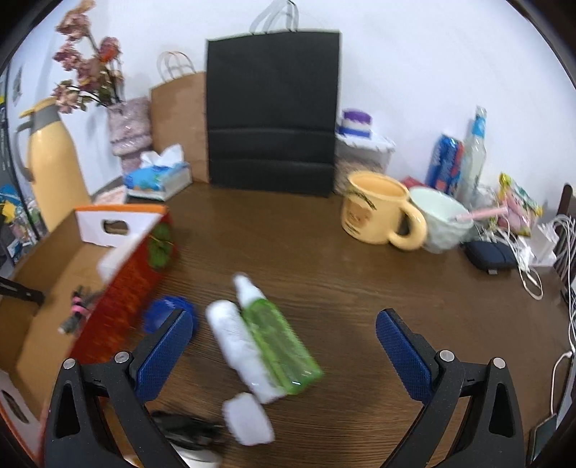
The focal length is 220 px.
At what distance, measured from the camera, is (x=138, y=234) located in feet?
0.82

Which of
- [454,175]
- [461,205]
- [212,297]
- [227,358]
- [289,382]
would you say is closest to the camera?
[289,382]

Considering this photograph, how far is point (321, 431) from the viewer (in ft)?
0.41

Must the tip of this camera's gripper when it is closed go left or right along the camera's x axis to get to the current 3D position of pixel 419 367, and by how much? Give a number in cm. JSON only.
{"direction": "right", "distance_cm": 4.9}

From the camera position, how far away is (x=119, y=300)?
0.16m

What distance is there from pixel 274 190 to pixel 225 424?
39.1 cm

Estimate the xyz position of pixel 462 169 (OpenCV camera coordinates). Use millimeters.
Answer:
(402, -171, 360)

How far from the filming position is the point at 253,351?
0.517ft

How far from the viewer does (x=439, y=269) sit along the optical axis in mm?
264

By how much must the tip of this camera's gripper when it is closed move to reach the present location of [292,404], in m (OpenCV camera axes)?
(0.006, 0.090, 0.014)

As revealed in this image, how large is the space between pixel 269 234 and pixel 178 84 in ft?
1.39

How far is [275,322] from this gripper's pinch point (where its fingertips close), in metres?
0.05

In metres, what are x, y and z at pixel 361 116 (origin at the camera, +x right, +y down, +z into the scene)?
(0.136, -0.225, 0.325)

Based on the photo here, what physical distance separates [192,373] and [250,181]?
1.176ft

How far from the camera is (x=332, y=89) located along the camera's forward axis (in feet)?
0.98

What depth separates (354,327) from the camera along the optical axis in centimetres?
20.1

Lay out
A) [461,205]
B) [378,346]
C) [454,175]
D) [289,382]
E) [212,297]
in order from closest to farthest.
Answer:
[289,382]
[378,346]
[212,297]
[461,205]
[454,175]

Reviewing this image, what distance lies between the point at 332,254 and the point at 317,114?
0.788ft

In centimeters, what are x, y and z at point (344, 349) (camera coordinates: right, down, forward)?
(5.6, 9.7, 18.3)

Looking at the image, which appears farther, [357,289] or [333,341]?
[357,289]

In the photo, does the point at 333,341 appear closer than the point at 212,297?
Yes

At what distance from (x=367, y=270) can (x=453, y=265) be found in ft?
0.52

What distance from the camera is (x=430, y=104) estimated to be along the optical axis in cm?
33.7

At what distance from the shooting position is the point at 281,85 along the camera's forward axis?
311 mm

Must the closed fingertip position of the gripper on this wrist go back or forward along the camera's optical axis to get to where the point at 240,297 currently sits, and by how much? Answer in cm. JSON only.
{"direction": "forward", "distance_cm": 7.3}

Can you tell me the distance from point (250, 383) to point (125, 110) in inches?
24.16
